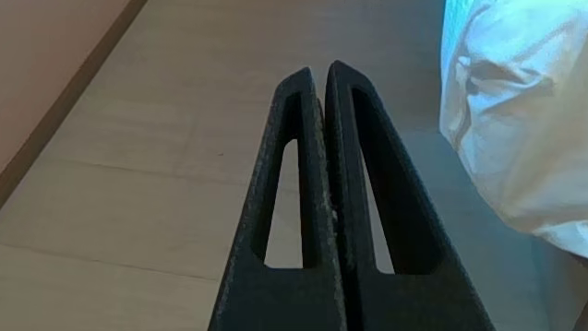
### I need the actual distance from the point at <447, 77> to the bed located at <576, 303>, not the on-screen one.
~347 mm

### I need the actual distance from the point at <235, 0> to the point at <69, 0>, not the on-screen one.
~499 mm

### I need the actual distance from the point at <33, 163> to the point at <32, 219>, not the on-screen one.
~138 mm

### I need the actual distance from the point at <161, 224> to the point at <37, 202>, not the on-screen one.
~224 mm

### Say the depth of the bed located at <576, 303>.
~747 mm

